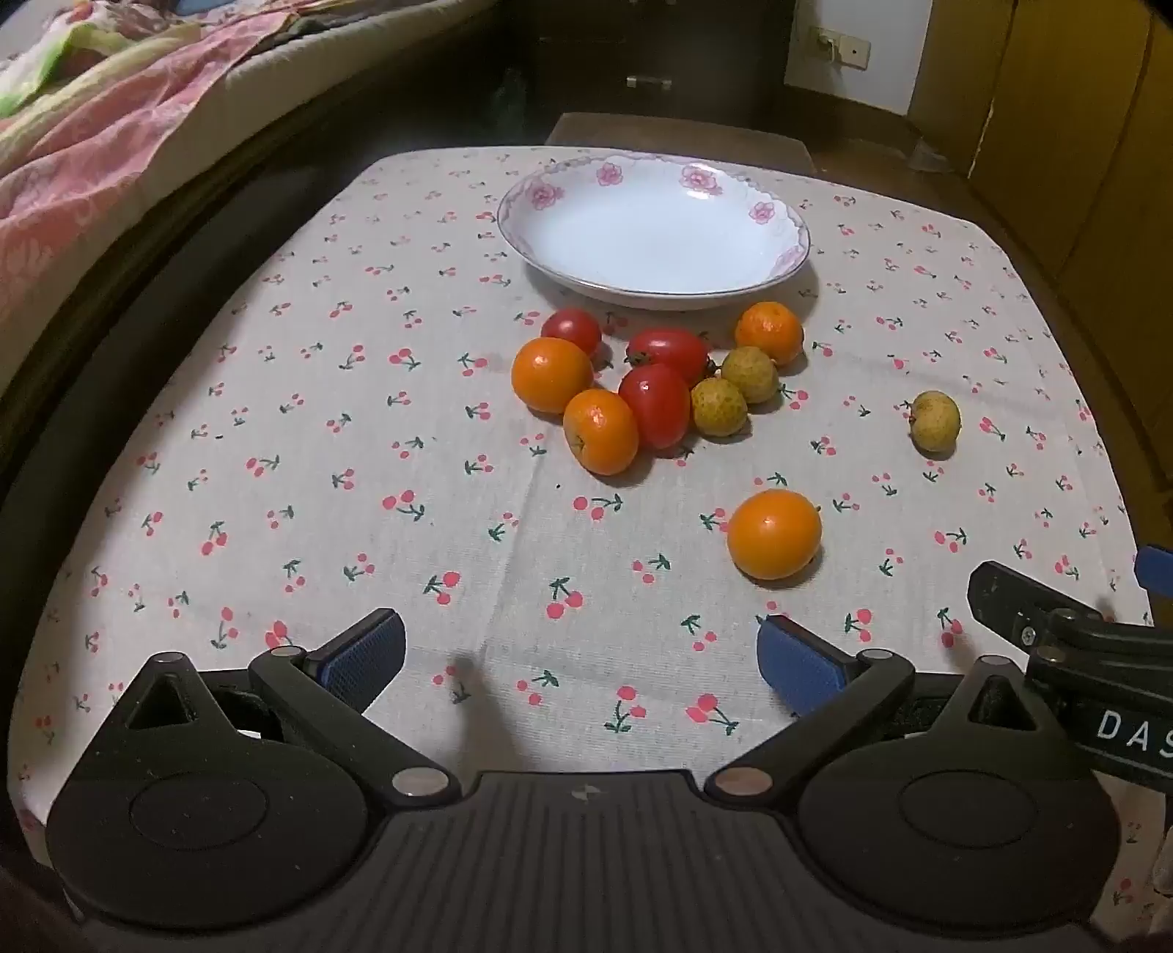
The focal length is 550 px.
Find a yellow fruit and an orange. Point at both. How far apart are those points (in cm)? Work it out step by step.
Yellow fruit: pixel (718, 405), depth: about 22.4 cm
Orange: pixel (776, 531), depth: about 18.5 cm
Difference in the image plane: about 5.2 cm
Depth difference = 22.4 - 18.5 = 3.9 cm
Straight-line distance = sqrt(difference in the image plane^2 + depth difference^2) = sqrt(5.2^2 + 3.9^2) = 6.5 cm
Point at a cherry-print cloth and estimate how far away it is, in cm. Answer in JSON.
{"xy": [339, 454], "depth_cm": 23.4}
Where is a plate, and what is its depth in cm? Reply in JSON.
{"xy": [637, 229], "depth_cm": 32.5}
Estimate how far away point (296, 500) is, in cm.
22.0
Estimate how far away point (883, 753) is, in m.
0.060
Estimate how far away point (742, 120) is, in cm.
93.3
